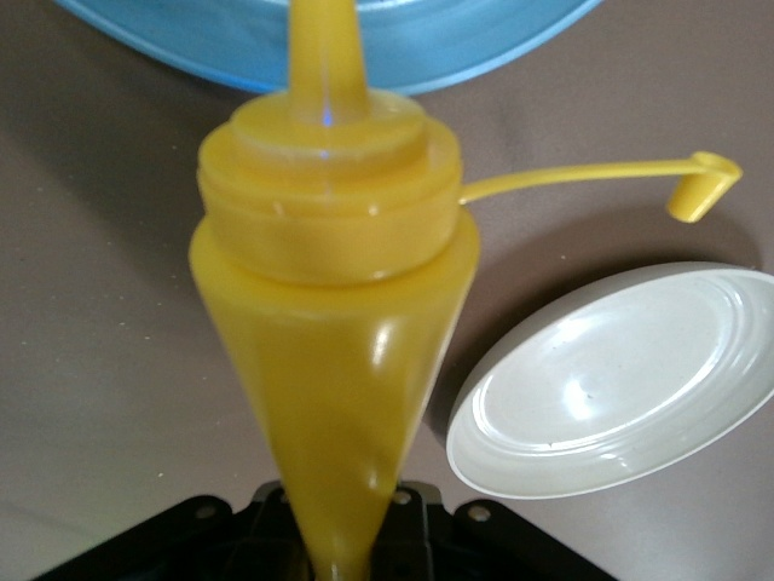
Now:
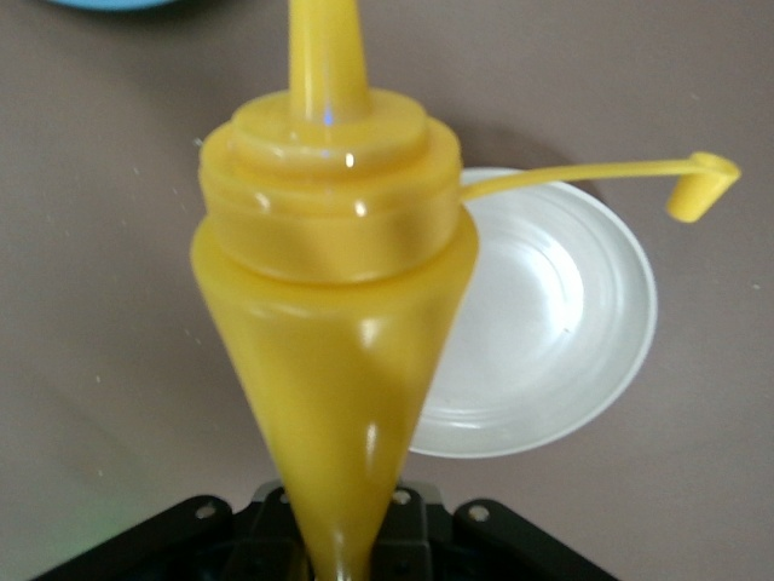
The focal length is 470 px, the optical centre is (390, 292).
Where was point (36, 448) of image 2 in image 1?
[68, 537]
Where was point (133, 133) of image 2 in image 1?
hidden
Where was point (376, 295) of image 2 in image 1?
moved
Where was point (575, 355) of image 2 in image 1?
[675, 392]
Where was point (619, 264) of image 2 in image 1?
[755, 321]
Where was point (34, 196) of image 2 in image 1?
[109, 287]
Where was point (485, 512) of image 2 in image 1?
on the gripper
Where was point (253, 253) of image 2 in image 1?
moved
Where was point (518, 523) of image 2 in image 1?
on the gripper
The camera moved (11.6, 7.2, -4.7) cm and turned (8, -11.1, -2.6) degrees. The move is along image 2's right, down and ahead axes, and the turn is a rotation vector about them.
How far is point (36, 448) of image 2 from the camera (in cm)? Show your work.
Match in image 1: (68, 537)
Lens distortion: small
Corrected for the turn = (68, 537) rotated by (-8, 11.1, 2.6) degrees = (157, 581)
Parallax in y = 581 - 448 = 133 px
Pixels from centre = 581 - 292 = 289 px
Depth = (focal length * move down - pixels from centre * move ahead) / parallax = (470 * 7.2 - 289 * (-4.7)) / 133 = (3384 - (-1358.3)) / 133 = 4742.3 / 133 = 35.7 cm
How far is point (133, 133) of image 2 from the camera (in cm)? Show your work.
Match in image 1: hidden, so can't triangulate
Depth ~ 23.0 cm
